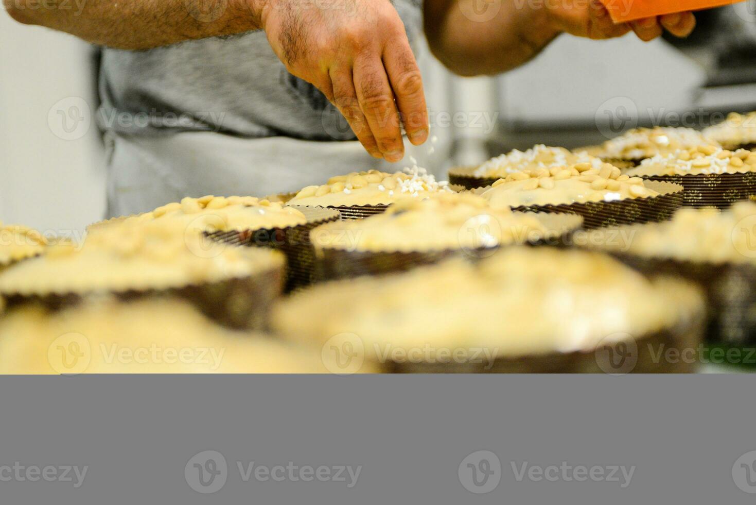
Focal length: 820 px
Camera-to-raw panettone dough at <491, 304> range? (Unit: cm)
Approximately 40.1 cm.
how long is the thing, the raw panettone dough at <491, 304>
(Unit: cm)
Approximately 21.0 cm.
